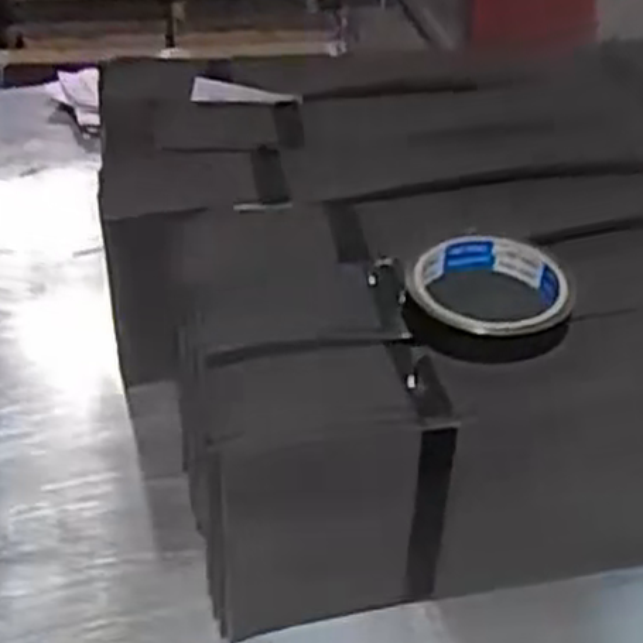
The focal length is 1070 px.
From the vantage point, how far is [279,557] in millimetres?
549

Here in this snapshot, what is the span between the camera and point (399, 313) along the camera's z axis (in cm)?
57.7

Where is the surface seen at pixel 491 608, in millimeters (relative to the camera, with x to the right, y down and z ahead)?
(95, 161, 595)

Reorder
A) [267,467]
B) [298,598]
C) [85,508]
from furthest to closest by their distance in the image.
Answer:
[85,508] → [298,598] → [267,467]

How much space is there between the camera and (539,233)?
2.109 feet

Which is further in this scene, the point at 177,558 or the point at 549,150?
the point at 549,150

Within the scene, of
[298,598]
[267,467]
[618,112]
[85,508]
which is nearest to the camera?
[267,467]

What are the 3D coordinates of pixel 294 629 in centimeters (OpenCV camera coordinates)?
(-1.4, 16.6, 57.9)

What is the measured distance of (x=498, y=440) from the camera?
529 millimetres

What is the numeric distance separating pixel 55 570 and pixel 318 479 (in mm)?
186

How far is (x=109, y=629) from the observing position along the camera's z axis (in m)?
0.58

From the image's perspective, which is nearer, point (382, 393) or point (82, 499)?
point (382, 393)

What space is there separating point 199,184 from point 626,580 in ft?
1.15

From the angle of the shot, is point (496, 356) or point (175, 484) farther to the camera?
point (175, 484)

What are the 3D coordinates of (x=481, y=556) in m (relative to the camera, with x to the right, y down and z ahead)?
(0.088, 0.128, 0.581)

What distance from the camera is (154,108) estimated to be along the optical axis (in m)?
0.75

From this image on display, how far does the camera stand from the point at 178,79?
767mm

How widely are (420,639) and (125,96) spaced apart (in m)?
0.42

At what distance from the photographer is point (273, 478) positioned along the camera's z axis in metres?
0.51

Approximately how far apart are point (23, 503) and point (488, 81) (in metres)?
0.44

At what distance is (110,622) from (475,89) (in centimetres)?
44.6

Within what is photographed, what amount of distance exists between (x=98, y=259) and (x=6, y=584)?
0.30m

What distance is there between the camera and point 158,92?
761 millimetres
